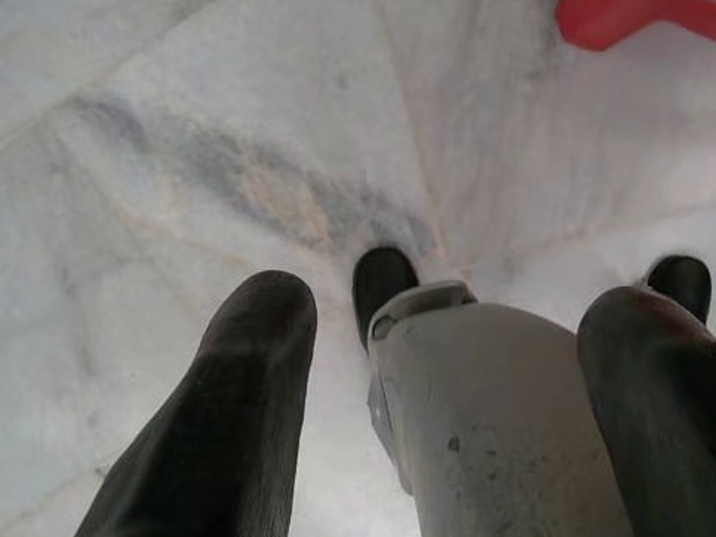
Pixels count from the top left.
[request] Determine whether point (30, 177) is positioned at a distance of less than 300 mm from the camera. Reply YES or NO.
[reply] NO.
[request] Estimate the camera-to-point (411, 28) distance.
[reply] ~588 mm.
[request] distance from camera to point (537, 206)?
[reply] ~598 mm.
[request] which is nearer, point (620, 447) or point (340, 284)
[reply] Point (620, 447).
